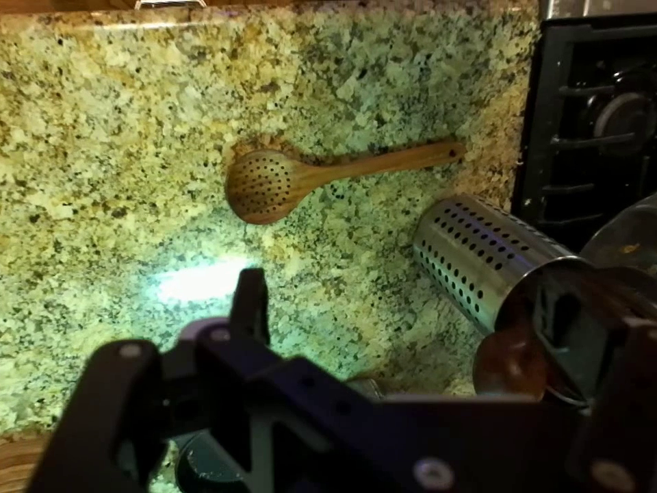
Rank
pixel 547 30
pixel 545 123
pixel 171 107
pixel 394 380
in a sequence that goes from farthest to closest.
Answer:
pixel 394 380 → pixel 545 123 → pixel 547 30 → pixel 171 107

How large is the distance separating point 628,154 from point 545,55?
0.590 ft

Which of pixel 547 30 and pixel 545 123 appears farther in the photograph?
pixel 545 123

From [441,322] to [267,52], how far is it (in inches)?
16.52

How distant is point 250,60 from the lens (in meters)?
0.482

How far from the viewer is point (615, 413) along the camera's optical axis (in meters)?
0.083

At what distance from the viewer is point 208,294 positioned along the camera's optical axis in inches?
22.62

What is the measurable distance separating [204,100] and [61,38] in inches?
5.15

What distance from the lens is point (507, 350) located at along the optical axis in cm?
45.3

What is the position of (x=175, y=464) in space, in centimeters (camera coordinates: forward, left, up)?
(64.2, 19.8, -28.2)

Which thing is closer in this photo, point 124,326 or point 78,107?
point 78,107

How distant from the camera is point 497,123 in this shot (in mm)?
592

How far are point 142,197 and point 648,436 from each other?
498mm

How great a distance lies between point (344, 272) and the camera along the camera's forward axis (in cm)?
61.7

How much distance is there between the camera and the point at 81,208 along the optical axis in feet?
1.619

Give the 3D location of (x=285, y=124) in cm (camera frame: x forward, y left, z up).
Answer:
(51.9, 4.5, 12.7)

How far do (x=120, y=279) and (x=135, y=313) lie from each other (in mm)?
47

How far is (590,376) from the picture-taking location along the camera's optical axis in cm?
13.2

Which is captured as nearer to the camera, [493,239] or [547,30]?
[493,239]

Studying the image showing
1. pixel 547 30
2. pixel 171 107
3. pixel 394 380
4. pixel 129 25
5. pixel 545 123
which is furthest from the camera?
pixel 394 380

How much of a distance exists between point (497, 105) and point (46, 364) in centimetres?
58.9

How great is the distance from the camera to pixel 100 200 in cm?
49.6

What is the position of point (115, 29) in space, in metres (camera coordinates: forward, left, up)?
(0.439, 0.189, 0.192)
